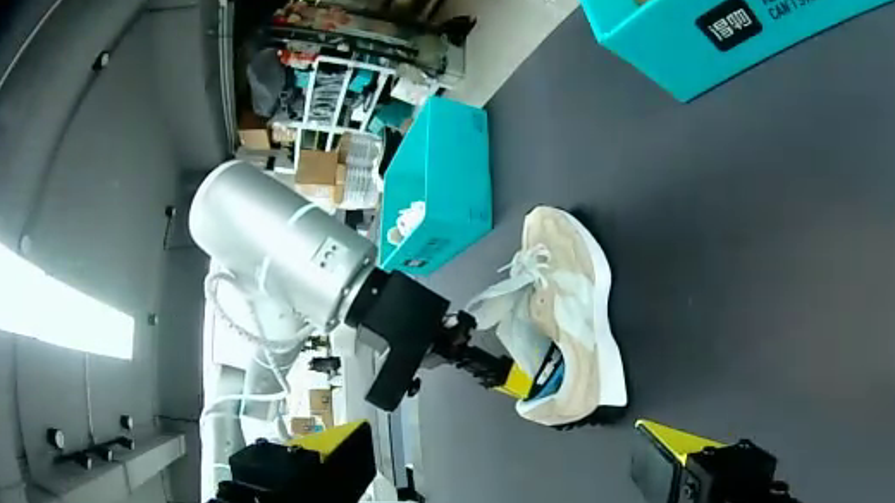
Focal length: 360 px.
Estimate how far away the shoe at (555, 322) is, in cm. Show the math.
Real size ≈ 20.7 cm
Endpoints: (519, 251), (599, 408)
Size in the image = √((599 − 519)² + (408 − 251)²) = 176 px
Depth = focal length × real size ÷ size in the image = 360 × 20.7 ÷ 176 = 42.3 cm
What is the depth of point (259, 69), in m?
2.216
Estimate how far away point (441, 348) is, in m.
0.317
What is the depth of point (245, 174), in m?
0.259
